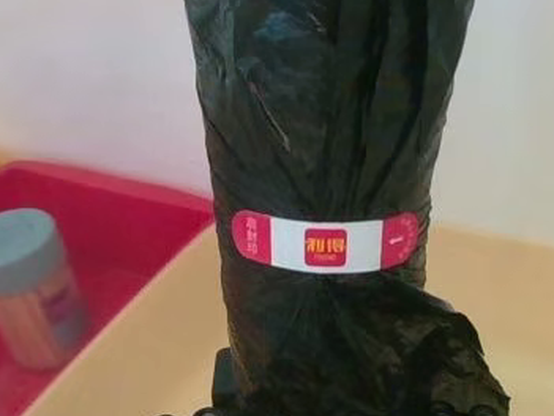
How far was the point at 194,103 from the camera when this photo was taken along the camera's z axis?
13.02 inches

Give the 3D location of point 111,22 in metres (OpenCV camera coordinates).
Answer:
(-0.085, -0.095, 0.323)

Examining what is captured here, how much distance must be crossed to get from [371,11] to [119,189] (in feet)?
1.018

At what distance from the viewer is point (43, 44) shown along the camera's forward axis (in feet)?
1.205

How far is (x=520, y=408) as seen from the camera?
0.281 meters

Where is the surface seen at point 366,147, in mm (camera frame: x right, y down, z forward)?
(15, -10, 105)

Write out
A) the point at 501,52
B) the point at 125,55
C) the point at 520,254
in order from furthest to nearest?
1. the point at 125,55
2. the point at 520,254
3. the point at 501,52

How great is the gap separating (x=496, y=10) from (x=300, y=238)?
14.7 cm

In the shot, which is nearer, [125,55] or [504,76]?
[504,76]

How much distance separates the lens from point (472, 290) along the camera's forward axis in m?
0.285

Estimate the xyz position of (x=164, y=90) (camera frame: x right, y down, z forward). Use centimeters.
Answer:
(-6.0, -6.3, 33.7)

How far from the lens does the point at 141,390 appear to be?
259 millimetres

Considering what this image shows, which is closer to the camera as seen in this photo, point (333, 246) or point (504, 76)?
point (333, 246)

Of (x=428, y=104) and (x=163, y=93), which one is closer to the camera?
(x=428, y=104)

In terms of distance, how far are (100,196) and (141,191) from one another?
0.094 ft

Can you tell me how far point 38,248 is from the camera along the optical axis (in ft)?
1.000

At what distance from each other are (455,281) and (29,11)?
0.898 ft

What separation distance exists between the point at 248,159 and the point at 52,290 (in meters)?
0.231

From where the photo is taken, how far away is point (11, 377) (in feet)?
1.124

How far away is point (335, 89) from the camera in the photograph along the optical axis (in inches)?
3.91

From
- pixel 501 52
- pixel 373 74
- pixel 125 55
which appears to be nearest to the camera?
pixel 373 74

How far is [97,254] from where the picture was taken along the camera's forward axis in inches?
16.10

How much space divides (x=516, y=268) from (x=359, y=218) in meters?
0.187
